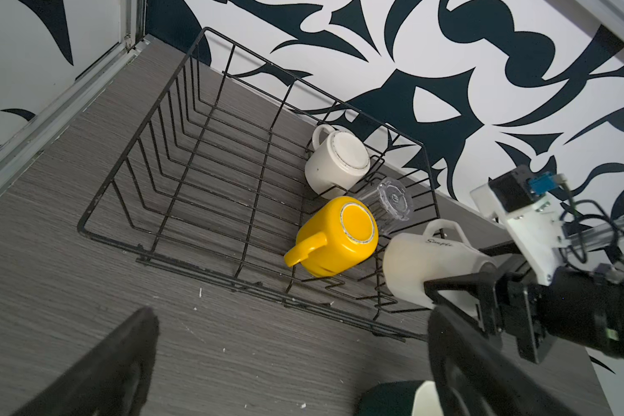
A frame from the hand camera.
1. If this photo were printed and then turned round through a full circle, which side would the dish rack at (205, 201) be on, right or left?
Left
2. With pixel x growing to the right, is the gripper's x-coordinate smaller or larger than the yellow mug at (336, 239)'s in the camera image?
Smaller
